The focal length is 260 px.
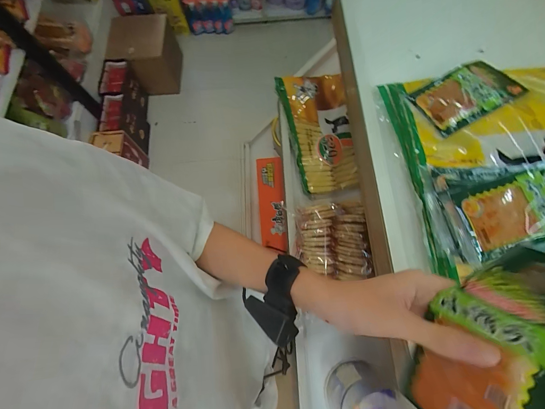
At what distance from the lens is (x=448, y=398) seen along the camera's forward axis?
20.5 cm

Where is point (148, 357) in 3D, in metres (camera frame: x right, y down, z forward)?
(-0.112, 0.138, 0.239)

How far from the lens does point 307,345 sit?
64.4 cm

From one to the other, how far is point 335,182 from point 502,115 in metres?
0.358

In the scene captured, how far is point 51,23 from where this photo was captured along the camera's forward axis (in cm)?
161.8

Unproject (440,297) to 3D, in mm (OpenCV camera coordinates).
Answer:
(147, 82, 232)

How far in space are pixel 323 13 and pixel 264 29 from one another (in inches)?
21.54

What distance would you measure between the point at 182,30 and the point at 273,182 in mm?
2019

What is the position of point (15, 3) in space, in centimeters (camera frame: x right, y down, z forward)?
(-123.0, -96.4, 126.7)

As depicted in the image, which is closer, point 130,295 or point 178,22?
point 130,295

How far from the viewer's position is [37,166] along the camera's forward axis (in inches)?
7.13

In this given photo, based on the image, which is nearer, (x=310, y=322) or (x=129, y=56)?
(x=310, y=322)

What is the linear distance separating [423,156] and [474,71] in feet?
0.596

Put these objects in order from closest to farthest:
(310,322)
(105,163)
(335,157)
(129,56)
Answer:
(105,163)
(310,322)
(335,157)
(129,56)

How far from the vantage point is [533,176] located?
34.0 centimetres

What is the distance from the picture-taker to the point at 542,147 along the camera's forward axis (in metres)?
0.388

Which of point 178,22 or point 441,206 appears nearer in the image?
point 441,206

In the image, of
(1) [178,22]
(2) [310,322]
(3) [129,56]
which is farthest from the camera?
(1) [178,22]

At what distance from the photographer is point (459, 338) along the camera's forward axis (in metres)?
0.204

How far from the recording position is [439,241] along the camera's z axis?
35.7 cm

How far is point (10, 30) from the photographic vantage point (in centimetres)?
118.9

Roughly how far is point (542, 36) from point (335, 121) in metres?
0.421

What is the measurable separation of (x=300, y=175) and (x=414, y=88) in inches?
13.26
